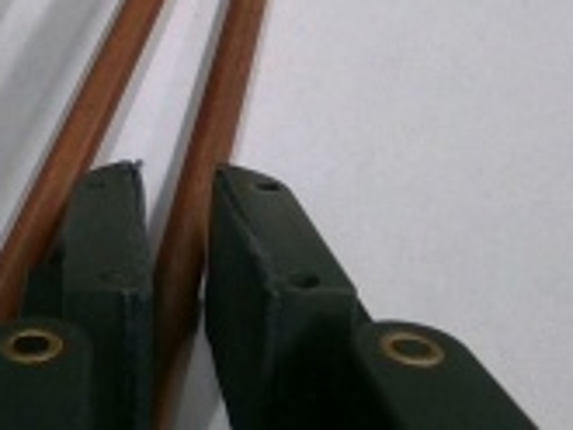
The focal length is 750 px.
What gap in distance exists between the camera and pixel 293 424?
0.250 ft

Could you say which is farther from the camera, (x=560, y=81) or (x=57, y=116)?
(x=560, y=81)

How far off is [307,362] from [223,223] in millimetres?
21

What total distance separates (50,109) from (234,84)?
0.104 feet

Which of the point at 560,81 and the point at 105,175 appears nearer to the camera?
the point at 105,175

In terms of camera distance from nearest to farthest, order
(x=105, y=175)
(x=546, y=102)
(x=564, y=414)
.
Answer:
(x=105, y=175) < (x=564, y=414) < (x=546, y=102)

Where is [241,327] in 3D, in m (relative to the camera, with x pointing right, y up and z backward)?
(-0.005, -0.012, -0.082)

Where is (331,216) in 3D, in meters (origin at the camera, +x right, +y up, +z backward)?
(0.006, 0.000, -0.124)

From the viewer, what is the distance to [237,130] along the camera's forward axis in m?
0.123

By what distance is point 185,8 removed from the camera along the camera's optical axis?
0.133m

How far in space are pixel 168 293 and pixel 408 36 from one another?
7.4 cm

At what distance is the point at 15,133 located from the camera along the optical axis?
11.4 centimetres

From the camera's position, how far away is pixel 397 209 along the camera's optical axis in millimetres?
127

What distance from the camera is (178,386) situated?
0.091 m

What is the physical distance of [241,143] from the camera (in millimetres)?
120

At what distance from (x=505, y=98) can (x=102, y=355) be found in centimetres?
9.5

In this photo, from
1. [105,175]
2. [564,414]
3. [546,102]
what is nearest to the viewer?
[105,175]

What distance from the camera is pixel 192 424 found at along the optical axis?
94 mm

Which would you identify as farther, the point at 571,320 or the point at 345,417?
the point at 571,320

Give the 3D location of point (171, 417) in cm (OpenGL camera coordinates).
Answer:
(-1.4, -2.5, -9.2)

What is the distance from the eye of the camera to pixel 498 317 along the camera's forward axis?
12.4cm

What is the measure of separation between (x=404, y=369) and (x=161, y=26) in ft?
0.272

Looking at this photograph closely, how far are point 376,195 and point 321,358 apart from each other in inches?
2.20
